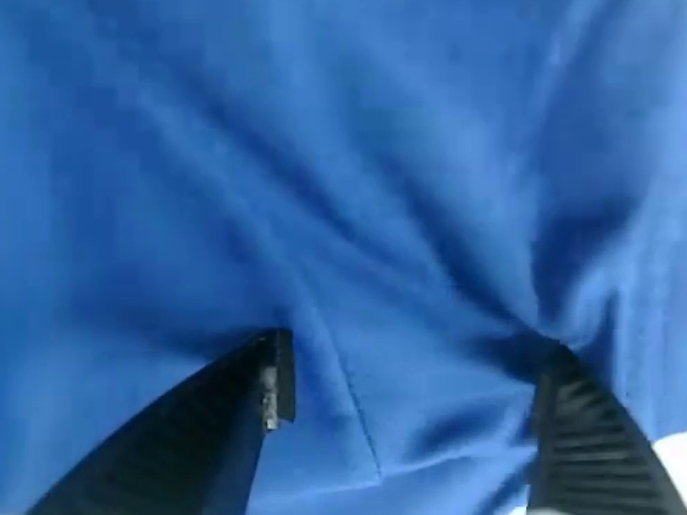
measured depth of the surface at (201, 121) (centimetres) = 11.4
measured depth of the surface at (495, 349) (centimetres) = 12.9
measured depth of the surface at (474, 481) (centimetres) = 13.8
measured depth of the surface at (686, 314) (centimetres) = 13.1
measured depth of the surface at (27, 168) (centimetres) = 11.3
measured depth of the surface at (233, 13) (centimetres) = 10.6
